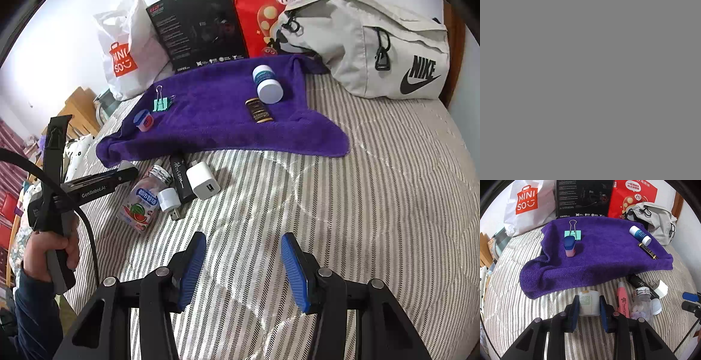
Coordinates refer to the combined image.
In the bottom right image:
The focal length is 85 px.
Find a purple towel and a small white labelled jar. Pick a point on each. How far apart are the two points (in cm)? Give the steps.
Purple towel: pixel (604, 255), depth ≈ 17.5 cm
Small white labelled jar: pixel (589, 304), depth ≈ 10.0 cm
Offset across the image ≈ 8.5 cm
Depth offset = 17.5 − 10.0 = 7.5 cm
Straight-line distance = √(offset across the image² + depth offset²) = √(8.5² + 7.5²) = 11.3 cm
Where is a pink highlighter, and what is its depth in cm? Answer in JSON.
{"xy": [622, 301], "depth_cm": 11.7}
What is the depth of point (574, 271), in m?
0.110
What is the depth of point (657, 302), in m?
0.105
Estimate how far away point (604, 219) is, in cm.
23.5
